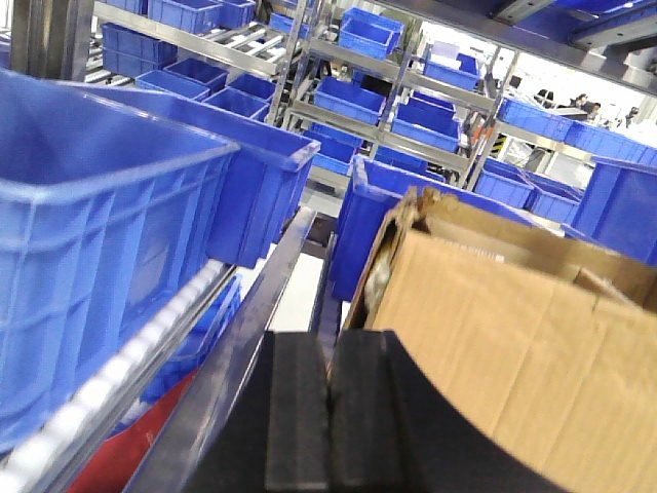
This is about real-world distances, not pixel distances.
How far from the spot at [269, 126] is the spot at [33, 163]? A rough figure will do. 50 cm
From the spot at [364, 314], how far is the spot at [319, 235]? A rough figure will do. 71 cm
I want to know how far the spot at [364, 314] is from the camera. A rough figure will do. 39 cm
